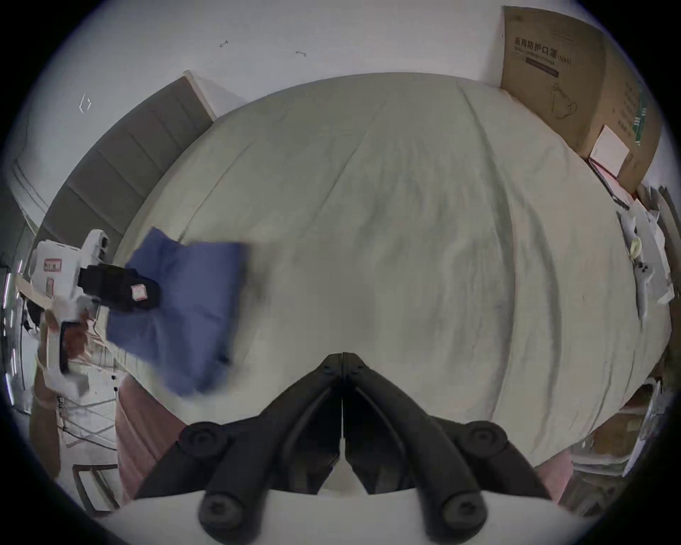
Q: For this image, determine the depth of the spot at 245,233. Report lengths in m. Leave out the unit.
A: 0.244
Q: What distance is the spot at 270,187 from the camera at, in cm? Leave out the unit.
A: 27.7
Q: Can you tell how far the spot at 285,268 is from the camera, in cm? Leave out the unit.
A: 20.7
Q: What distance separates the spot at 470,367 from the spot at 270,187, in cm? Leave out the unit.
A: 33.1
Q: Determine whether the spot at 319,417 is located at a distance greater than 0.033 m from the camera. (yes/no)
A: yes
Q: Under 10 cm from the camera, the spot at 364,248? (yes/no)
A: no
